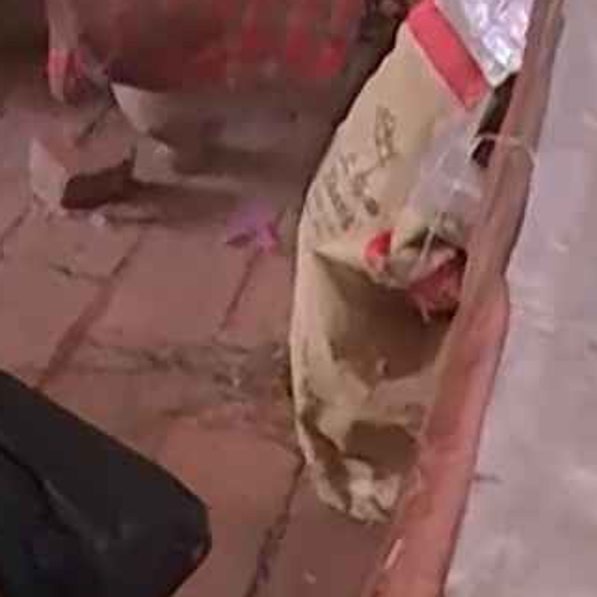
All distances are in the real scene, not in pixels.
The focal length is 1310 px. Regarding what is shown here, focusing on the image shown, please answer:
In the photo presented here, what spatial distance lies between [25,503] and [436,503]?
6.06 inches

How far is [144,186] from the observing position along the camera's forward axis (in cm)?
117.7

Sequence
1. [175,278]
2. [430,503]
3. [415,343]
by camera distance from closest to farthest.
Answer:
[430,503], [415,343], [175,278]

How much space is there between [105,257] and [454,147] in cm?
49.4

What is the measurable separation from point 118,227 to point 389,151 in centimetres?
31.0

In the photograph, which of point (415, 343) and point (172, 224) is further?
point (172, 224)

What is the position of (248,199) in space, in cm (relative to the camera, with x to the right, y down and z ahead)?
(-4.5, -8.9, 117.8)

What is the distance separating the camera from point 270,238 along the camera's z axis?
1.149m

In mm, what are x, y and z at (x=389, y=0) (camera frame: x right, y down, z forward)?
(72, -235, 1025)

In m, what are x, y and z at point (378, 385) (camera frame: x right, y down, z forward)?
(0.052, 0.057, 0.856)

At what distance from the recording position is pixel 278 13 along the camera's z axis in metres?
0.995

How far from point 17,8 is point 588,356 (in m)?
0.878

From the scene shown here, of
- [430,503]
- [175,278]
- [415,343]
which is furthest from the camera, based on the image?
[175,278]

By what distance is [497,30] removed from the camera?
814 millimetres

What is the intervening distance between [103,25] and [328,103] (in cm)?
26.2

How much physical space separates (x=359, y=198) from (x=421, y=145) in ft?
0.298

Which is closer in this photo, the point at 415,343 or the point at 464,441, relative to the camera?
the point at 464,441

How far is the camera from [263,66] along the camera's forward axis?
102.4 cm

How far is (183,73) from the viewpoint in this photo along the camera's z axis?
1.005 metres

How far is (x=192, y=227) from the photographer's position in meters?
1.160

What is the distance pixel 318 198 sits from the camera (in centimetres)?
103.5

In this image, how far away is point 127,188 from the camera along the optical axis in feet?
3.849
